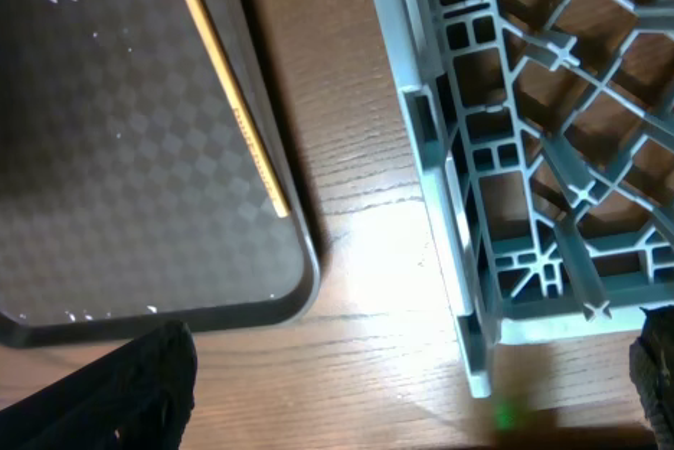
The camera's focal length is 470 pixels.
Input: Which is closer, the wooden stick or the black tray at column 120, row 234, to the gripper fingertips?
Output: The wooden stick.
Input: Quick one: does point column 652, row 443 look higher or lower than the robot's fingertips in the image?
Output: Lower.
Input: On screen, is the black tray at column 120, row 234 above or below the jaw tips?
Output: Above.
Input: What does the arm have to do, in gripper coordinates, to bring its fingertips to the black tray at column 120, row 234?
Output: Left: 20.2 cm, down: 9.3 cm, forward: 20.9 cm.
